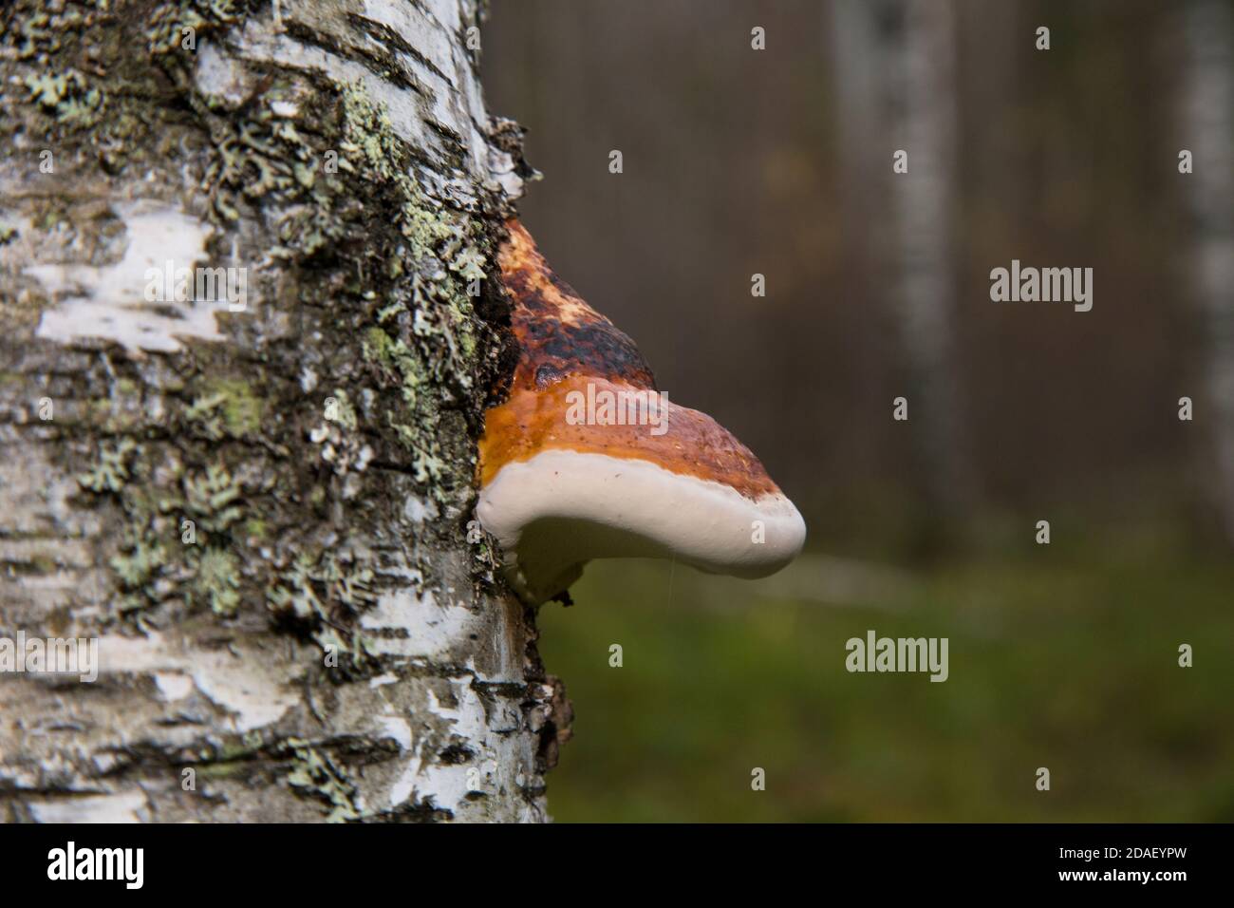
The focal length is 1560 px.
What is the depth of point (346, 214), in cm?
39.8
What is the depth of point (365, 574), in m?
0.394
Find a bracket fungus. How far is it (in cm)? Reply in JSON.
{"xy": [609, 456], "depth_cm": 41.4}
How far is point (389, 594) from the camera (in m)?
0.395
